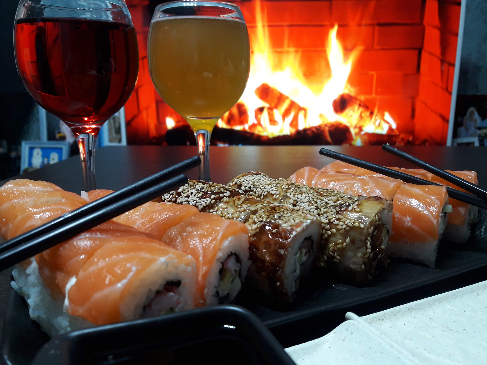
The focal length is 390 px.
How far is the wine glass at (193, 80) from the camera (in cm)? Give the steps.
Edges: (199, 1), (199, 179)
True span ~ 14.2 cm
Span in the image = 179 - 1 = 178 px
Distance = focal length * true span / span in the image = 390 * 14.2 / 178 = 31.1 cm
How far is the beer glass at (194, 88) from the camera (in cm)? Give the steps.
Edges: (203, 1), (202, 180)
True span ~ 14.3 cm
Span in the image = sqrt((203 - 202)**2 + (180 - 1)**2) = 179 px
Distance = focal length * true span / span in the image = 390 * 14.3 / 179 = 31.2 cm
